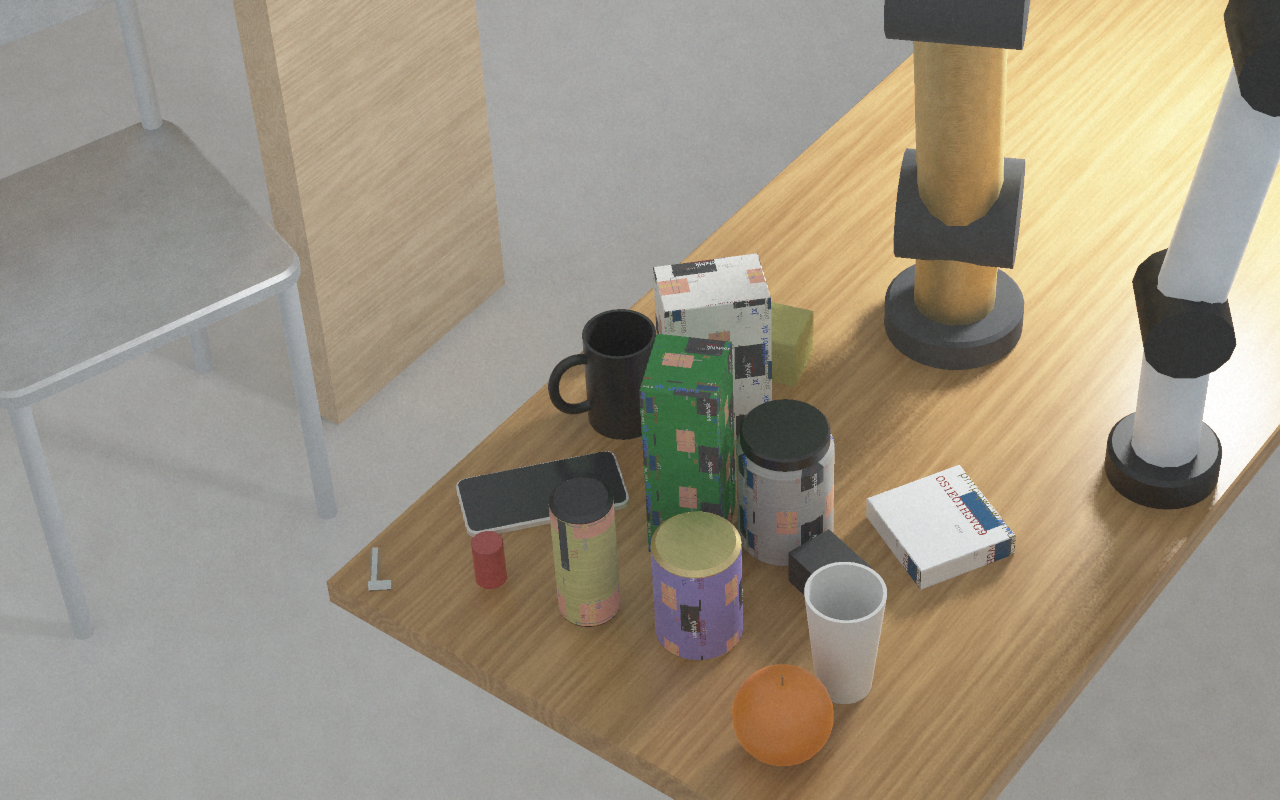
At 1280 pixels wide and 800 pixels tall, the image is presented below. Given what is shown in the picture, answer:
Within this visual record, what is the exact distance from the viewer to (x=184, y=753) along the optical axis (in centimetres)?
327.1

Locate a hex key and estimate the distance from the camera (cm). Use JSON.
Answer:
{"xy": [375, 573], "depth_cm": 217.9}

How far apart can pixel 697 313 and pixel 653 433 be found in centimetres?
14.0

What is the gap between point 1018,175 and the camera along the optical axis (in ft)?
7.371

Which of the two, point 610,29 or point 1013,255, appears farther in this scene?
point 610,29

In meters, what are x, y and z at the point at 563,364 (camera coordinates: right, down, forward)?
(-0.068, -0.032, 2.251)

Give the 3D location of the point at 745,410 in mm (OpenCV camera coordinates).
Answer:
(95, 9, 2267)

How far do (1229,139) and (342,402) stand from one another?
6.417ft

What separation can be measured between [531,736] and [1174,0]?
48.96 inches

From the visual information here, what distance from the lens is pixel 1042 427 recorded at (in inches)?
90.04

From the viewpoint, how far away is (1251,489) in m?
3.534

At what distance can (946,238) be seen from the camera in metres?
2.257

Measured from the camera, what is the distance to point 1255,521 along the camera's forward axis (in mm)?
3489

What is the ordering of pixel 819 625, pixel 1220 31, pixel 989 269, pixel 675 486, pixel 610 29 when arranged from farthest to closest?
1. pixel 610 29
2. pixel 1220 31
3. pixel 989 269
4. pixel 675 486
5. pixel 819 625

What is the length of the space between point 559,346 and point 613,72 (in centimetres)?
70.1

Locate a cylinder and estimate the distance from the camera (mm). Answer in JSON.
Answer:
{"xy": [489, 559], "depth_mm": 2145}

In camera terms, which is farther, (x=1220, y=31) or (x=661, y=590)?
(x=1220, y=31)

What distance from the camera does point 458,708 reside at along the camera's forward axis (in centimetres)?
330.6

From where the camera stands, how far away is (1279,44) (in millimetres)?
1871
